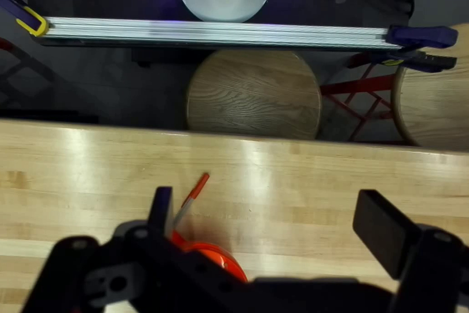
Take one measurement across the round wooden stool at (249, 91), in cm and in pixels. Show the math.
Physical size ≈ 31.5 cm
Endpoints: (189, 87), (319, 97)
Size in pixels = √((319 - 189)² + (97 - 87)²) = 130 px
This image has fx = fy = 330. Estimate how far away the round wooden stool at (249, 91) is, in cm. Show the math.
Distance = focal length × physical size / size in pixels = 330 × 31.5 / 130 = 80.0 cm
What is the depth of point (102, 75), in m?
1.42
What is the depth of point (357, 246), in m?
0.53
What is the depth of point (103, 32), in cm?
49.4
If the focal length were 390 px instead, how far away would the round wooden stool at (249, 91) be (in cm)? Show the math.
Distance = focal length × physical size / size in pixels = 390 × 31.5 / 130 = 94.5 cm
